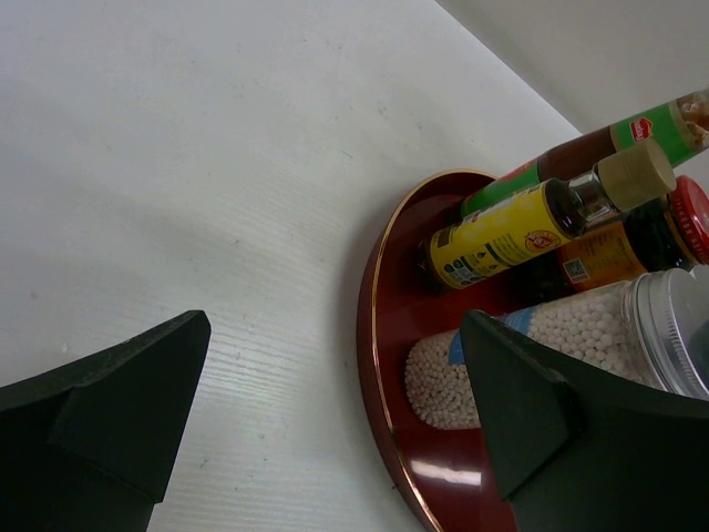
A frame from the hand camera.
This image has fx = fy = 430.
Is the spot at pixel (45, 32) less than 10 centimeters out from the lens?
No.
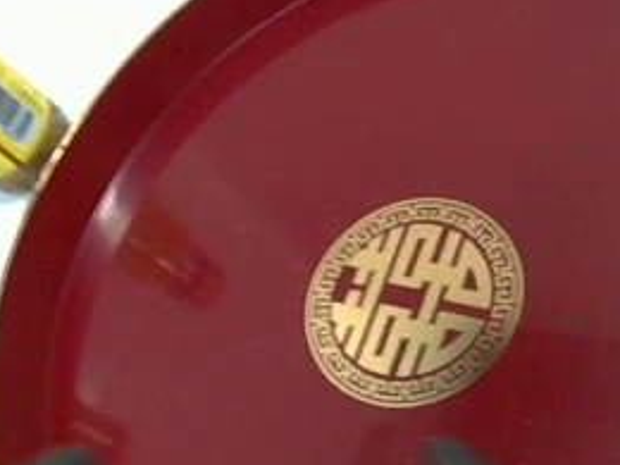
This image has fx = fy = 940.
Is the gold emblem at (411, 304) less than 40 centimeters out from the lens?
Yes.
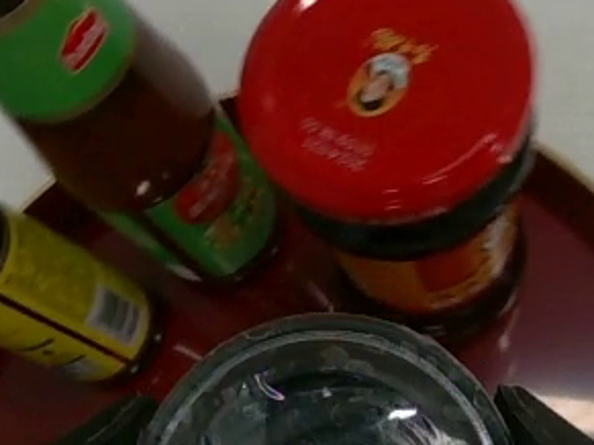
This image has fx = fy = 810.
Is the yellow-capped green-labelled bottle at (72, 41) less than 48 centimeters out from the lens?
Yes.
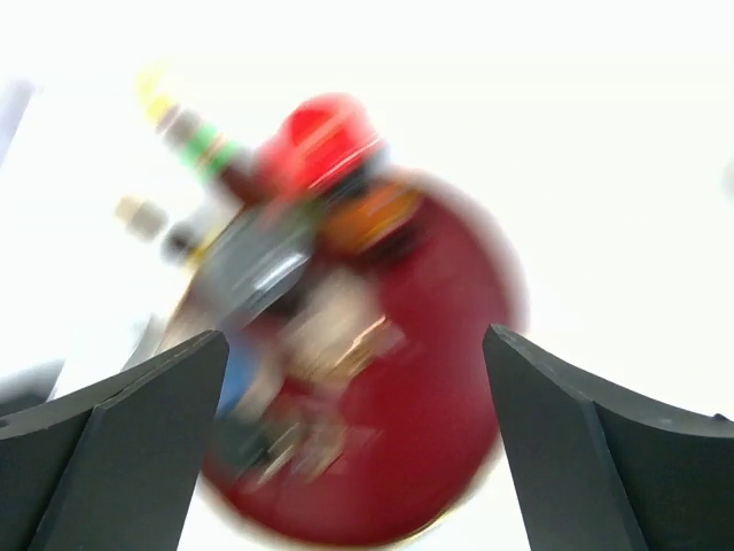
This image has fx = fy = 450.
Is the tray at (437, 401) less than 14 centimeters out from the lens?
No.
